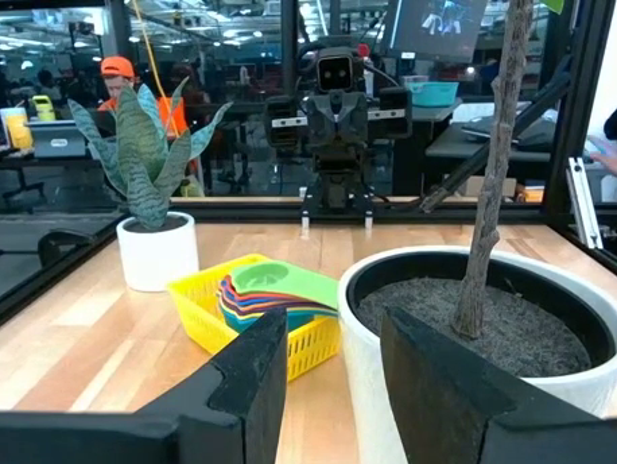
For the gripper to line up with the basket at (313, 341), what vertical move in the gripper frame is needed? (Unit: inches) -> Down: 6 in
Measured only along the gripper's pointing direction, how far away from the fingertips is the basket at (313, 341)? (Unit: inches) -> About 9 in
